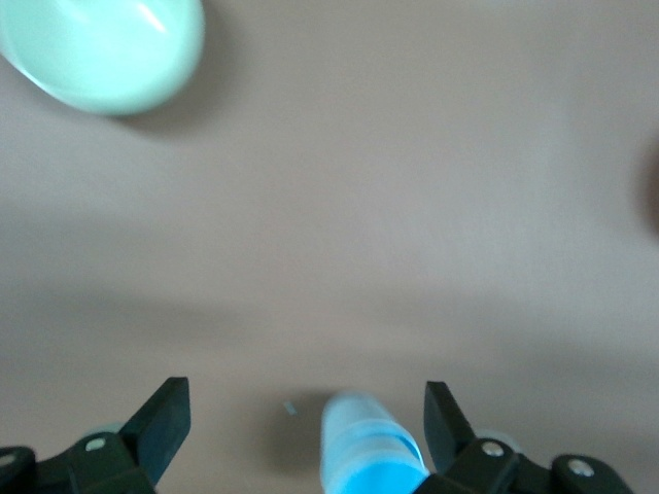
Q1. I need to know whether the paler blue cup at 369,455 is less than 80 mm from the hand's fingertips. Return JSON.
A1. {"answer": false}

